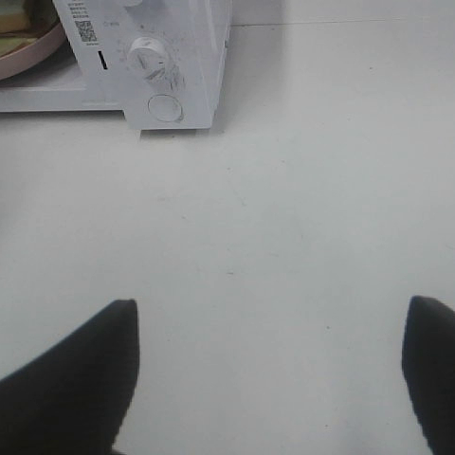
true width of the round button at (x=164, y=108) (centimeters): 3
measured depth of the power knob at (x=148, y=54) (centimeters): 43
